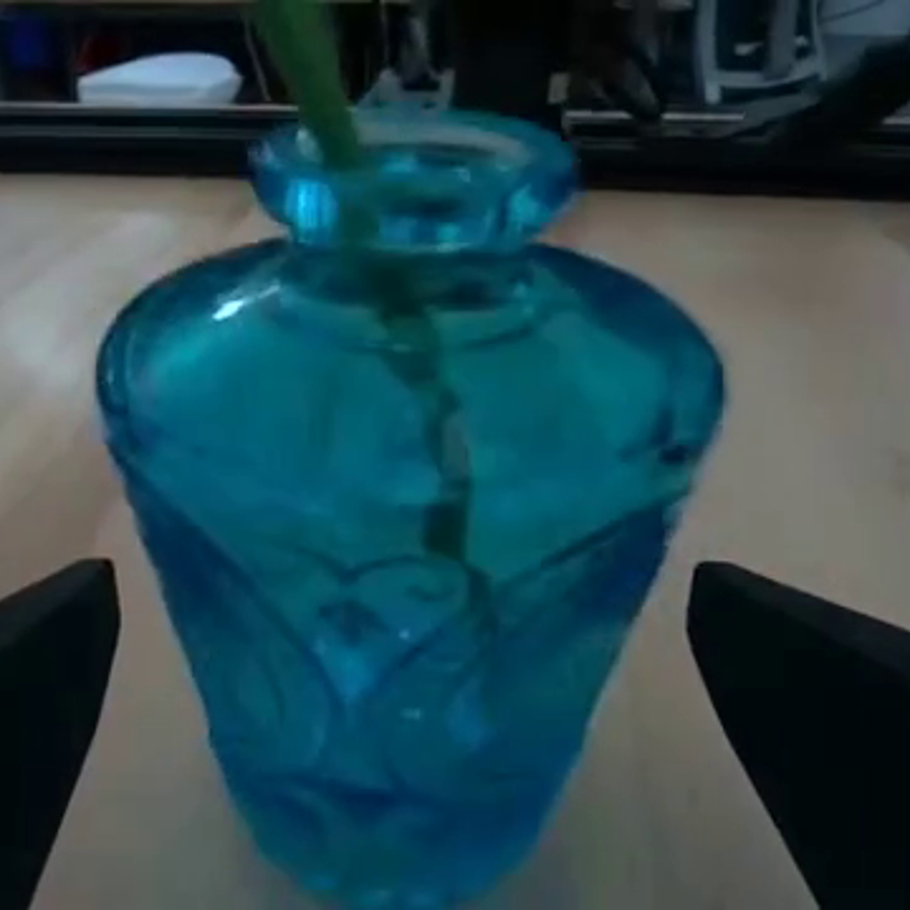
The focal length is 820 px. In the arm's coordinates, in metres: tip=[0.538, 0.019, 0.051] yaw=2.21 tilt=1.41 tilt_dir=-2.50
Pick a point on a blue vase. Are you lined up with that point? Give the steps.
Blue vase: at (403, 509)
Spot straight below the gripper: (410, 809)
Gap right in the picture ≈ -0.005 m
Gap up in the picture ≈ -0.026 m (measured in the arm's xy plane; from this camera angle, the point appears above the landing spot)
Picture right, in the arm's axes = (cos(yaw), sin(yaw)) = (cos(2.21), sin(2.21)) = (-0.597, 0.803)
Picture up, in the arm's axes = (-sin(yaw), cos(yaw)) = (-0.803, -0.597)
Move = gap right × picture right + gap up × picture up = -0.005 × (-0.597, 0.803) + (-0.026) × (-0.803, -0.597) = (0.024, 0.012) m
New position = tip + move = (0.538, 0.019) + (0.024, 0.012) = (0.562, 0.031) m
Distance to move = √(0.024² + 0.012²) = 0.027 m
Lined up (within 0.02 m)? 0.027 ≥ 0.02, so no
